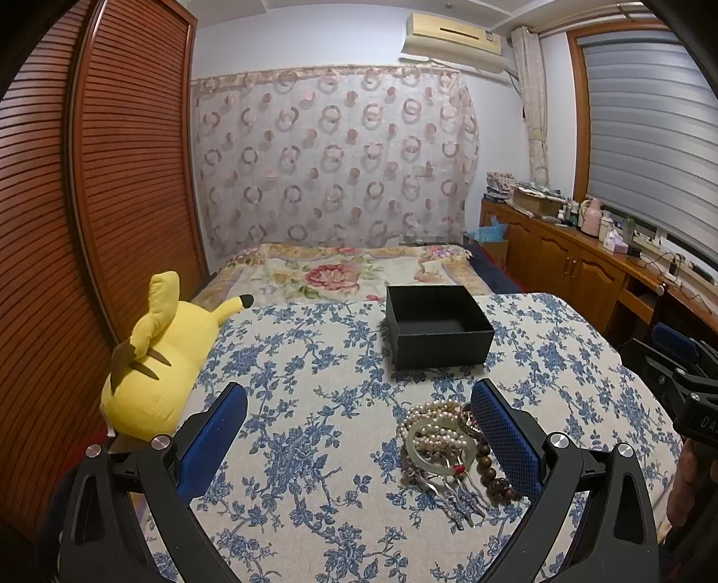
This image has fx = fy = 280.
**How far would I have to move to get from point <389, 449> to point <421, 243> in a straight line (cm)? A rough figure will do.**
221

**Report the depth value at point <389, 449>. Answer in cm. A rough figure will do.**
24

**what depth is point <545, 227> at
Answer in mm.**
1464

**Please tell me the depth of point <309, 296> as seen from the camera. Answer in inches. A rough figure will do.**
43

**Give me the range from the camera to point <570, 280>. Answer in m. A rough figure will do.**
1.28

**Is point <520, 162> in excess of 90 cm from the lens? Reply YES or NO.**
YES.

